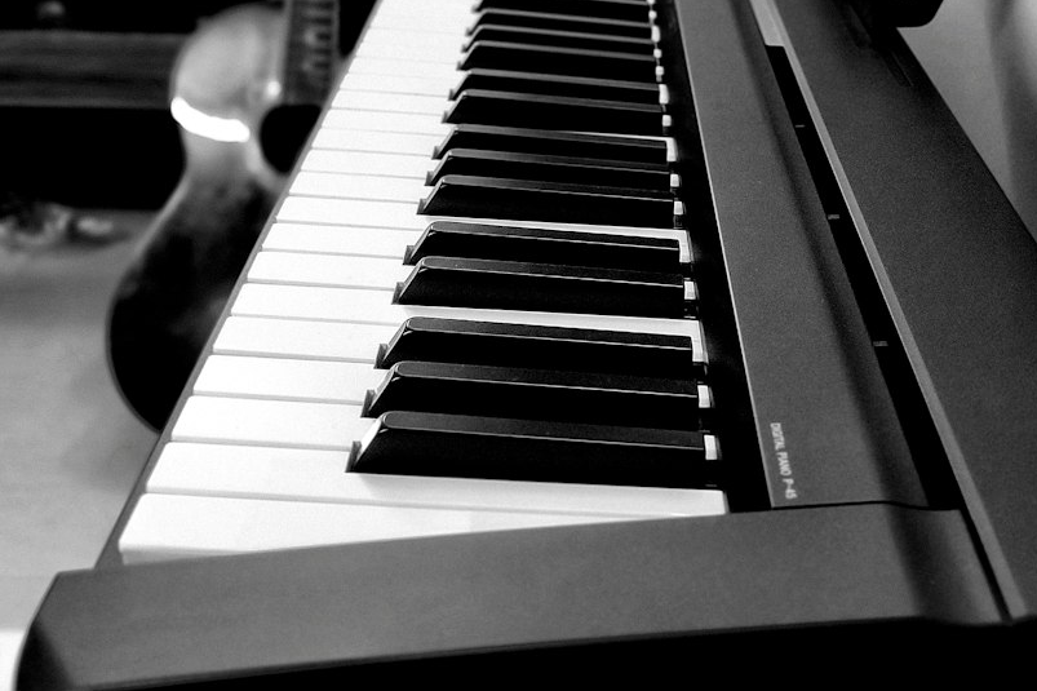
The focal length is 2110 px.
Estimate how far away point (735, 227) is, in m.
0.611
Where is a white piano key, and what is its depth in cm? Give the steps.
Location: (395, 491)
Edges: (156, 466), (723, 512)
Size in pixels = sqrt((723 - 156)^2 + (512 - 466)^2) = 569 px
True size: about 14.1 cm
Distance = focal length * true size / size in pixels = 2110 * 14.1 / 569 = 52.3 cm
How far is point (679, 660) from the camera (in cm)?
46.3
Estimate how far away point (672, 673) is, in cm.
46.3
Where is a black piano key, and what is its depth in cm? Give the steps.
Location: (532, 451)
Edges: (354, 444), (714, 457)
Size in pixels = sqrt((714 - 354)^2 + (457 - 444)^2) = 360 px
True size: about 9.1 cm
Distance = focal length * true size / size in pixels = 2110 * 9.1 / 360 = 53.3 cm
